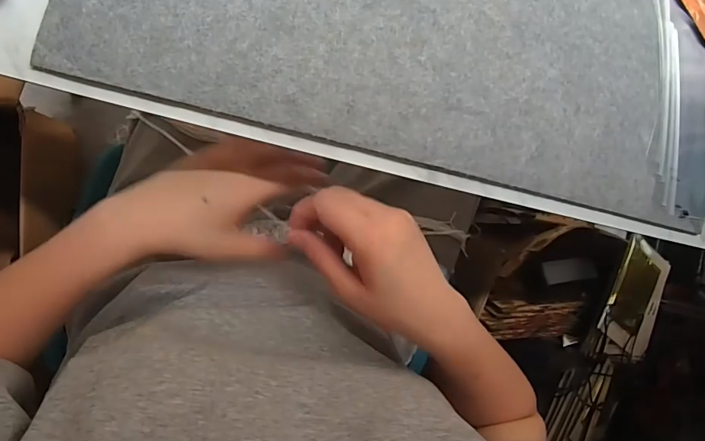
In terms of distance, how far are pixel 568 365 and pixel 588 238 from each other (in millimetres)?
234

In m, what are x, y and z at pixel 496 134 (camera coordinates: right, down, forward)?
(0.108, -0.059, 0.332)

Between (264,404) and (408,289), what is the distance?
0.400 feet

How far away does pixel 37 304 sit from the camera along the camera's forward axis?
287 mm

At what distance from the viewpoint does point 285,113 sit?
0.916 ft

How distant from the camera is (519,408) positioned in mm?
402

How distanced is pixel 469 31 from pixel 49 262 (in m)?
0.354

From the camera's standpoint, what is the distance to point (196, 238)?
327 mm

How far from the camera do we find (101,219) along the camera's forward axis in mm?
311

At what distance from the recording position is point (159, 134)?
0.446 metres

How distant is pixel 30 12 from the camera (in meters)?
0.225

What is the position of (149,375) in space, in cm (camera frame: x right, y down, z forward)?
(-11.4, 9.6, 24.8)

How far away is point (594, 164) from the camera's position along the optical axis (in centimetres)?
37.2

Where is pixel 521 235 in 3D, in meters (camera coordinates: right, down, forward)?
(0.284, 0.033, 0.754)

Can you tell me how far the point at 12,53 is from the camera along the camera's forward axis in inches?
8.91
